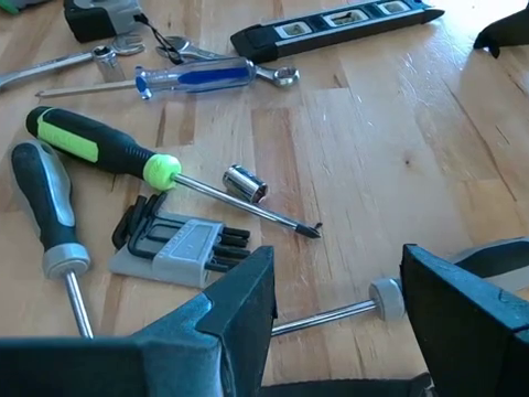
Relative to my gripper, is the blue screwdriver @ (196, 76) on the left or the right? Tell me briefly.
Left, I think.
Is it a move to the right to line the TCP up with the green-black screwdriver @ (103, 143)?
No
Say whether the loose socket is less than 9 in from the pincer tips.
Yes
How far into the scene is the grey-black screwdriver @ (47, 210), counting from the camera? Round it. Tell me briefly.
I'd say 8 in.
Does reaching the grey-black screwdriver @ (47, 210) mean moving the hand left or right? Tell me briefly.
I'm going with left.
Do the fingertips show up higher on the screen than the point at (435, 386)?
Yes.
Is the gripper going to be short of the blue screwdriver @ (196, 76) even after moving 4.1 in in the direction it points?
Yes
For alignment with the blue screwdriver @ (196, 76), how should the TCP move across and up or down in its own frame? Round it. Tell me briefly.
You'd move 4 in left and 2 in up.
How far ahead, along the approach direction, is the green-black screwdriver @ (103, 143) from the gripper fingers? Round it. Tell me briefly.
About 5 in along the axis.
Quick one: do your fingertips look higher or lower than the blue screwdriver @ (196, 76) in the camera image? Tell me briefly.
The fingertips are lower in the camera image.
